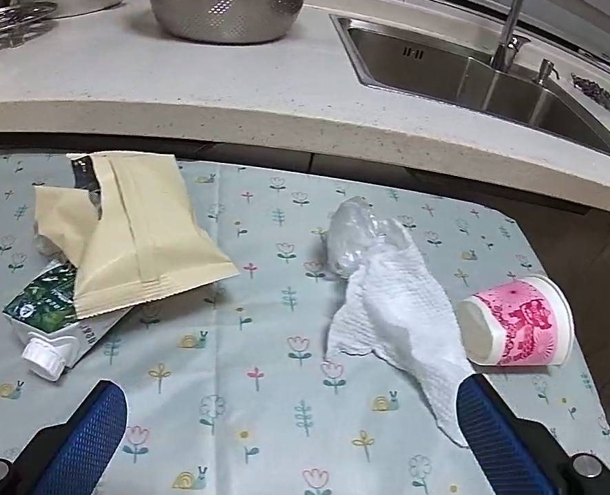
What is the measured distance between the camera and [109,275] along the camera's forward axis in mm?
234

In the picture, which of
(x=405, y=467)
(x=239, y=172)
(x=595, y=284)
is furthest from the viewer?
(x=595, y=284)

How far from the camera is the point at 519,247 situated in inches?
16.75

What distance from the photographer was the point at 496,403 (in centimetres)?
9.3

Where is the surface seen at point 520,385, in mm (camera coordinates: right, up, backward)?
(171, -107, -292)

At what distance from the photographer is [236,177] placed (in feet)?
1.393

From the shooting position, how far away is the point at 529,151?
465 millimetres

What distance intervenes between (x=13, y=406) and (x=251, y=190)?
29.1 centimetres

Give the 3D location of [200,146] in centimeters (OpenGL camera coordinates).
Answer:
(-10.9, 10.7, -42.5)

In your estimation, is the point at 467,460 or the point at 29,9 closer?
the point at 467,460

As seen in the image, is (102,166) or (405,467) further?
(102,166)

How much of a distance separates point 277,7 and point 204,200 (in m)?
0.317

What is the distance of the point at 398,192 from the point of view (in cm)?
45.5

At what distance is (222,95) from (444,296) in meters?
0.286

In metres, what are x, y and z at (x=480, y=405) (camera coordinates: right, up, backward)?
(0.046, -0.041, -0.098)

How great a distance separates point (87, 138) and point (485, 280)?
1.427ft

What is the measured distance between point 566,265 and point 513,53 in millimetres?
501

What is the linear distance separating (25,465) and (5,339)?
24.1 cm

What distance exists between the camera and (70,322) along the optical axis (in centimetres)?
22.5

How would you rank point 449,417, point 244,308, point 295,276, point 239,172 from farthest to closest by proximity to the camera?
point 239,172 → point 295,276 → point 244,308 → point 449,417

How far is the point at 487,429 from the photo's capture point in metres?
0.092

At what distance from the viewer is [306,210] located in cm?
40.3

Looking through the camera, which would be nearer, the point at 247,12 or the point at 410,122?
the point at 410,122
